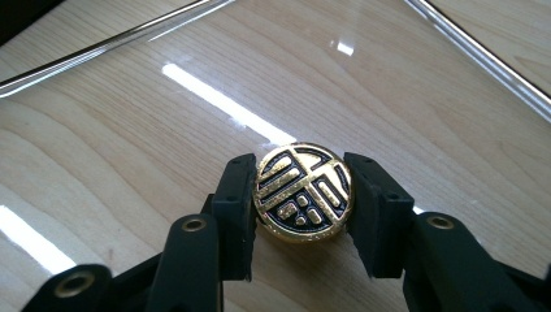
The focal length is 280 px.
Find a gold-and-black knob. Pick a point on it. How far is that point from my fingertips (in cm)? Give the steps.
Where the fingertips would meet: at (297, 172), depth ~ 11.2 cm
Gold-and-black knob: at (303, 191), depth ~ 8.5 cm
Ahead = object depth - fingertip depth = 8.5 - 11.2 = -2.7 cm
Right of the fingertips ~ 0.0 cm
Down from the fingertips ~ 0.4 cm
Straight-line distance = sqrt(ahead**2 + right**2 + down**2) = sqrt((-2.7)**2 + 0.0**2 + 0.4**2) = 2.7 cm
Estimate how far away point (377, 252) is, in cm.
7.3
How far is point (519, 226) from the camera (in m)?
0.12
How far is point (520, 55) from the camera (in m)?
0.15
